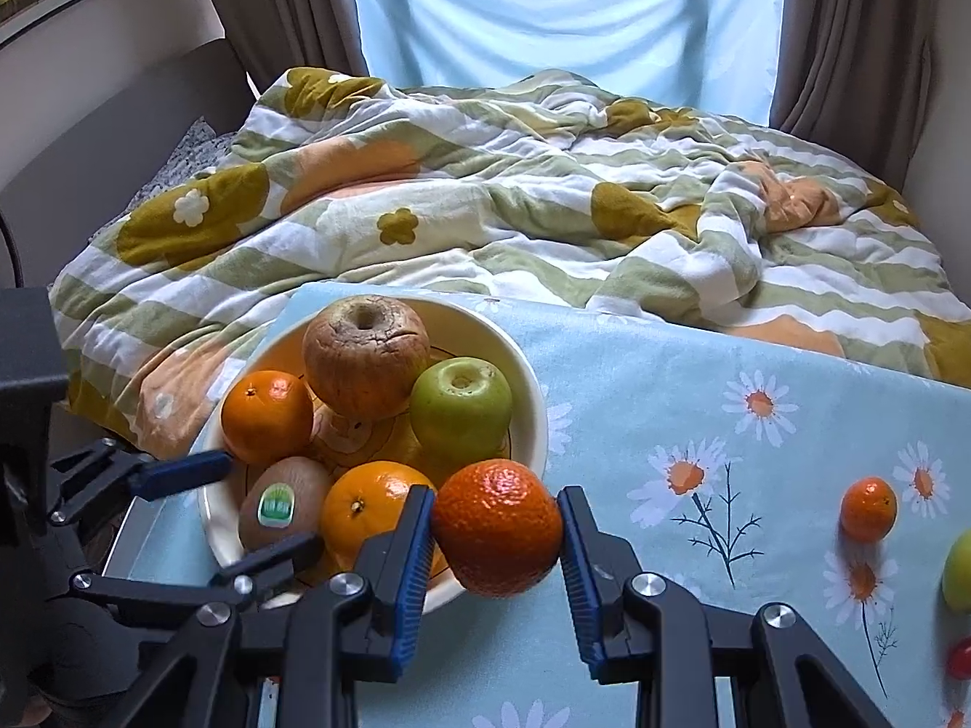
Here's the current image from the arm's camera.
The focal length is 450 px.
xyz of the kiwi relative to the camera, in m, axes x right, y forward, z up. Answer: (-0.099, 0.190, -0.056)
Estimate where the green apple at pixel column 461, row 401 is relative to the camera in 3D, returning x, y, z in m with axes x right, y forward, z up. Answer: (-0.014, 0.203, -0.006)
